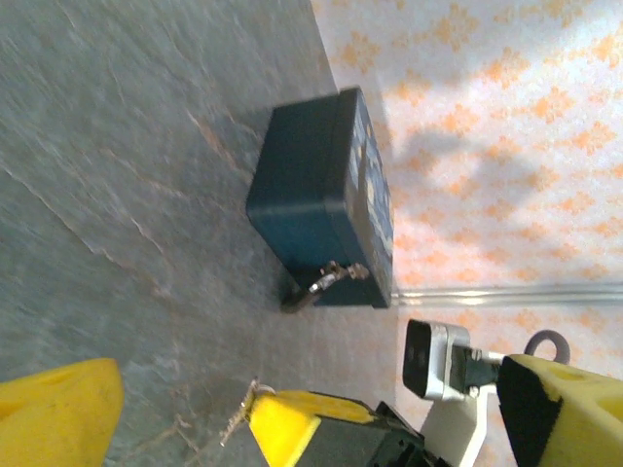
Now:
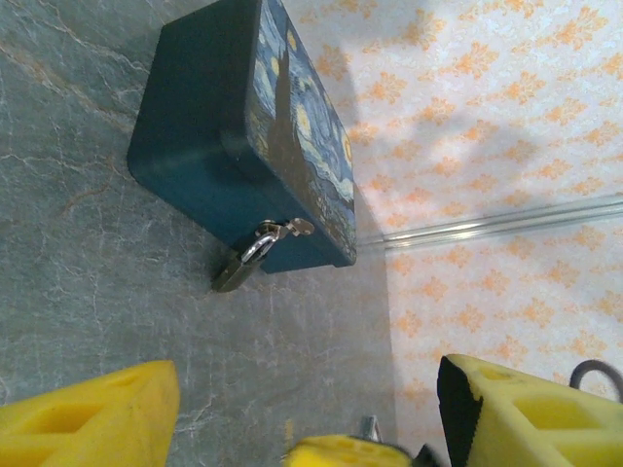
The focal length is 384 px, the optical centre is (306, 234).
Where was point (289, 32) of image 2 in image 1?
[368, 125]
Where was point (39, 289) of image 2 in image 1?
[196, 287]
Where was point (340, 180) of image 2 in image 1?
[386, 238]
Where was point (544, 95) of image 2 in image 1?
[559, 187]
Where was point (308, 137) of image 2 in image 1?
[371, 203]
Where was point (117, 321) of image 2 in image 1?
[228, 320]
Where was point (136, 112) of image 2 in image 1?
[254, 170]
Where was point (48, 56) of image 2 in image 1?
[217, 131]
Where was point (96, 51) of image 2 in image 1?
[239, 126]
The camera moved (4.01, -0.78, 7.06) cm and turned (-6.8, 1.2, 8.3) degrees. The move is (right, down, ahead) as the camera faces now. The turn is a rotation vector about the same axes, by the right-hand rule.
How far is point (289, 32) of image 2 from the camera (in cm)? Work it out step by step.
Match in image 1: (368, 125)
Lens distortion: small
With the camera's turn undone = (368, 125) rotated by (6.8, -1.2, -8.3) degrees = (342, 67)
Shift in x = 342 - 289 = 53 px
Pixels from centre = 342 - 306 = 36 px
Depth = (focal length * move right - pixels from centre * move ahead) / shift = (384 * 4.01 - 36 * 7.06) / 53 = (1539.84 - 254.16) / 53 = 1285.68 / 53 = 24.3 cm
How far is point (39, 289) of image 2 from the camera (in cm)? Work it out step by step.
Match in image 1: (196, 287)
Lens distortion: small
With the camera's turn undone = (196, 287) rotated by (6.8, -1.2, -8.3) degrees = (194, 257)
Shift in x = 194 - 39 = 155 px
Pixels from centre = 194 - 306 = -112 px
Depth = (focal length * move right - pixels from centre * move ahead) / shift = (384 * 4.01 - (-112) * 7.06) / 155 = (1539.84 - (-790.72)) / 155 = 2330.56 / 155 = 15.0 cm
